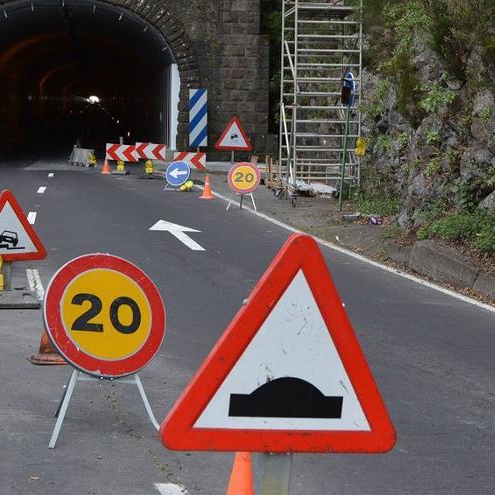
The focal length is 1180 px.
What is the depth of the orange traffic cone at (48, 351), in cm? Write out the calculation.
Endpoints: (28, 360), (64, 360)
True size ≈ 27.4 cm
Size in the image = 64 - 28 = 36 px
Distance from the camera = focal length × true size / size in the image = 1180 × 27.4 / 36 = 898.1 cm
